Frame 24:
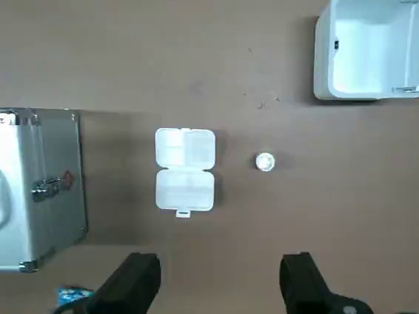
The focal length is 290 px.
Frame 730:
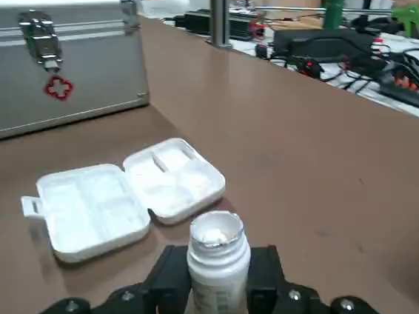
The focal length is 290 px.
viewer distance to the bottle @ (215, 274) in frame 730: 11.6 cm
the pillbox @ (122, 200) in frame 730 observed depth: 26.9 cm
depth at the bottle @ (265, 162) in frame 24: 50.6 cm
